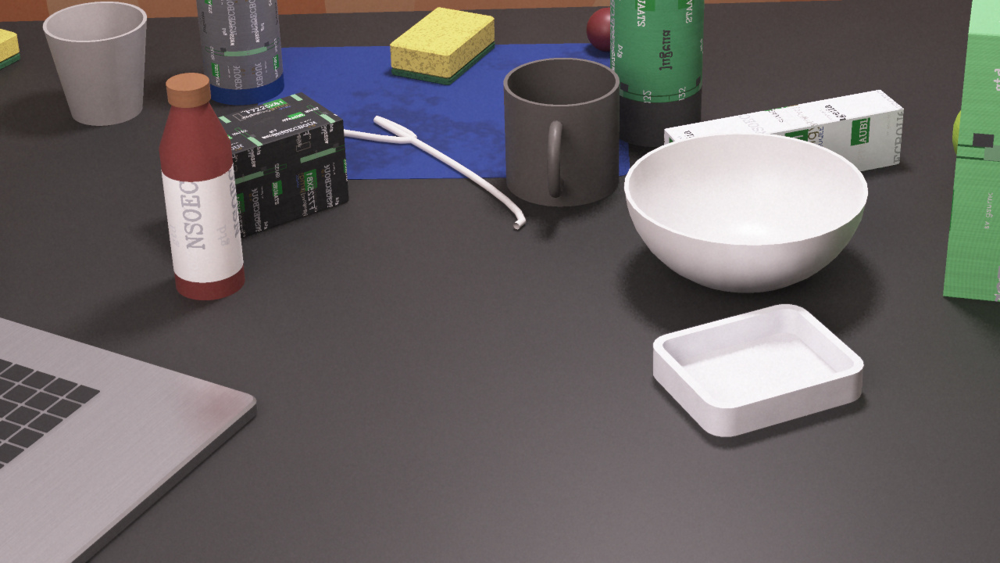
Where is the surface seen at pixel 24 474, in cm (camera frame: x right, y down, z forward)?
(-29.8, 12.1, 127.2)

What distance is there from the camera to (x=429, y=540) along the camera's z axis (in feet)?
4.010

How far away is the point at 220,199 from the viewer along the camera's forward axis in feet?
4.727

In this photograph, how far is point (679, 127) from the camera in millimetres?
1585

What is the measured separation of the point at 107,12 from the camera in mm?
1754

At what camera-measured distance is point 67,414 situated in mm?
1328

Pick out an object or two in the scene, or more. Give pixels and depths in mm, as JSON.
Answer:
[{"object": "tray", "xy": [757, 370], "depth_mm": 1369}]

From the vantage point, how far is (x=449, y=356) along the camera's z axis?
1400 mm

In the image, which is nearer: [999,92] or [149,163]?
[999,92]

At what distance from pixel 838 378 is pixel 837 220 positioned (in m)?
0.201

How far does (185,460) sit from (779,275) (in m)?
0.431

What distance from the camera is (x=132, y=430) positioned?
131.1 centimetres

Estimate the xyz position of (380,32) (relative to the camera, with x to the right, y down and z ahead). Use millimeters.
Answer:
(-111, -232, 1889)

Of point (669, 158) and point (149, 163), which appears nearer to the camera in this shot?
point (669, 158)

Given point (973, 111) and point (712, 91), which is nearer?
point (973, 111)

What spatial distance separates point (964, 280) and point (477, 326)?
347mm

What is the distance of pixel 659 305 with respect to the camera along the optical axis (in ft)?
4.763

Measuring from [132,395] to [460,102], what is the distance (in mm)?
511
